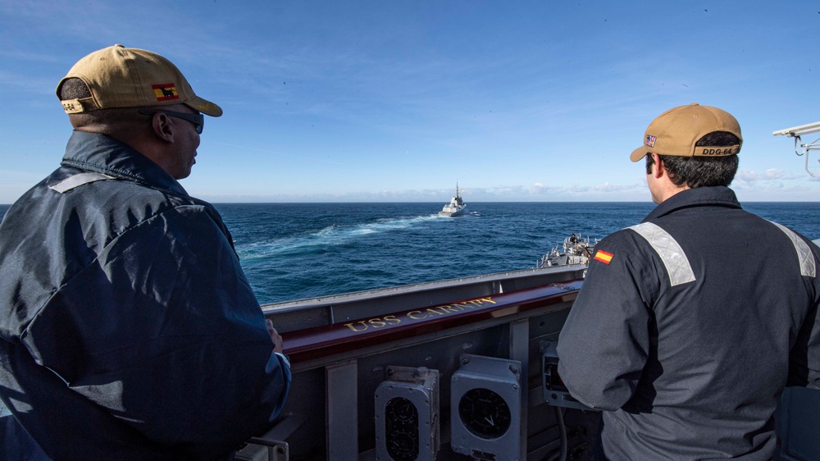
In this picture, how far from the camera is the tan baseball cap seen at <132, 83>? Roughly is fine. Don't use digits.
Seven hundred thirty-three millimetres.
